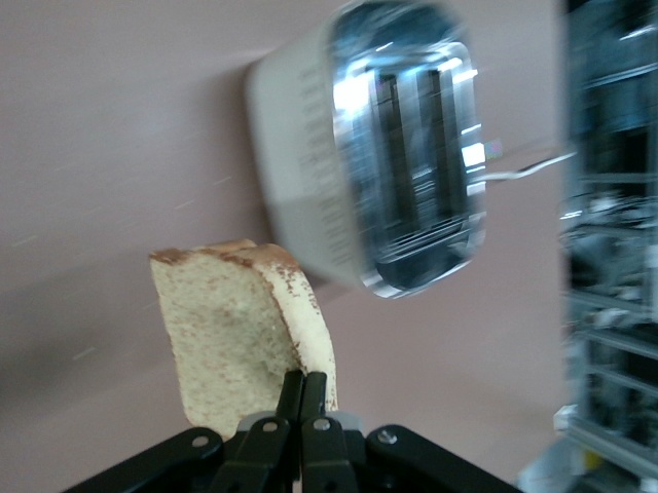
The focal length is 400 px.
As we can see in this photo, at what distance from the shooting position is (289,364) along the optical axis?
0.530ft

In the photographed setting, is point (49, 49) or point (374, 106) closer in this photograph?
point (374, 106)

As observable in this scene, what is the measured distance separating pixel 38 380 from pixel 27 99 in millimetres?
251

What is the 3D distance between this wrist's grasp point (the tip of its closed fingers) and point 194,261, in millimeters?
76

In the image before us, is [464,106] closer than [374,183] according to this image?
No

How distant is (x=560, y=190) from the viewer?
799 millimetres

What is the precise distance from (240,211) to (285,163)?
0.09m

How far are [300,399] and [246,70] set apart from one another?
1.268 feet

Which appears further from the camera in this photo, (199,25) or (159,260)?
(199,25)

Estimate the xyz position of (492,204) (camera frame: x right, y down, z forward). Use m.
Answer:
(0.280, -0.075, 0.689)

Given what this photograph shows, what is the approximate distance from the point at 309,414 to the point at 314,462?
0.03m

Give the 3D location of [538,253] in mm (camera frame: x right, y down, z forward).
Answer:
(411, 10, 787)

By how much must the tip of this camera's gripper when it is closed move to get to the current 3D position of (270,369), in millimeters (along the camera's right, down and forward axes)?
(-15, -8, 4)

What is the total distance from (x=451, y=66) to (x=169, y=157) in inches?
11.09

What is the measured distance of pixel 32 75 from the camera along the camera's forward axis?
0.33 metres

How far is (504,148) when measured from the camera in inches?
26.92

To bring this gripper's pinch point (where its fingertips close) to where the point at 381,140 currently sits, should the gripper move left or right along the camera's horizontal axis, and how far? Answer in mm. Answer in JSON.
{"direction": "right", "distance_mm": 52}

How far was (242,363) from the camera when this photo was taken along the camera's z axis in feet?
0.58

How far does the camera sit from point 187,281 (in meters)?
0.18

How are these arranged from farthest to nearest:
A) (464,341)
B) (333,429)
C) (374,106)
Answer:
(464,341) → (374,106) → (333,429)

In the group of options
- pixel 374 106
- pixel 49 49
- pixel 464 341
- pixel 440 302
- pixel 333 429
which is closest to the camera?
pixel 333 429

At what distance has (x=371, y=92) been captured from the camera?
30.6cm

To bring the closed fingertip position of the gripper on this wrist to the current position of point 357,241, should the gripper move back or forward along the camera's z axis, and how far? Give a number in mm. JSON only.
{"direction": "forward", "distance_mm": 165}

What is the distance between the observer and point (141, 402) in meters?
0.42

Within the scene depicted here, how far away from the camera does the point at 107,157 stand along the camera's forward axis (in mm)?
368

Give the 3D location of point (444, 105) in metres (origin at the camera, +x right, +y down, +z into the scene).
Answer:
(0.104, -0.131, 0.364)

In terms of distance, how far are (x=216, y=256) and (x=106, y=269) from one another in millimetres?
267
